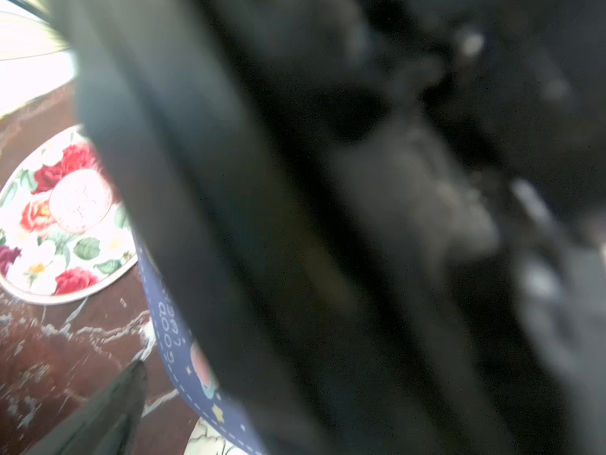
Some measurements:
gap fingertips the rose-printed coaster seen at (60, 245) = 242 mm
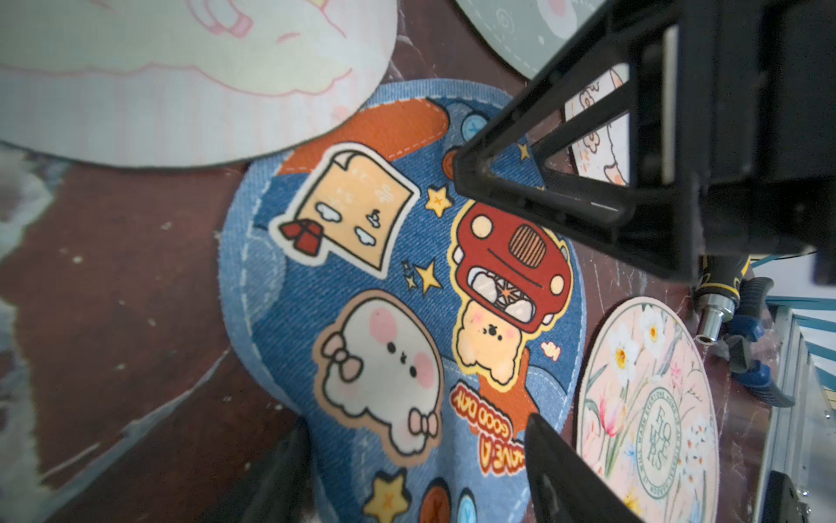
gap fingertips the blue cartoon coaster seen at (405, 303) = 40 mm
